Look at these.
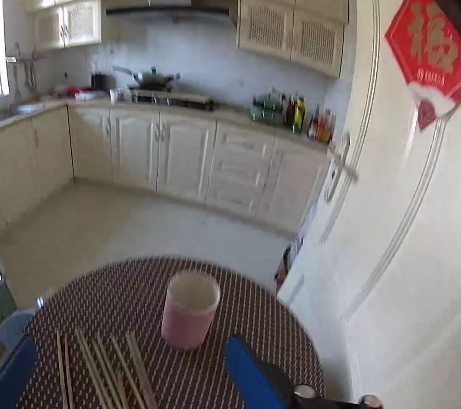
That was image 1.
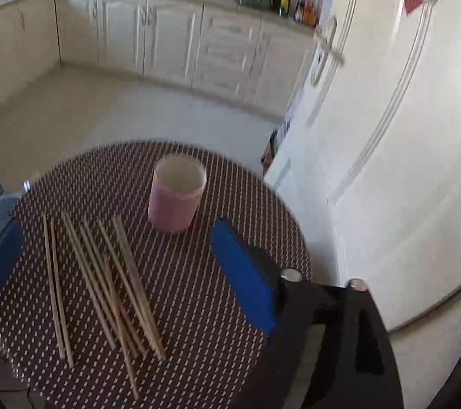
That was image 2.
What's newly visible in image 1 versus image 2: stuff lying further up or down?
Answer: up
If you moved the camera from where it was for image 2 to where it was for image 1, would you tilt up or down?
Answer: up
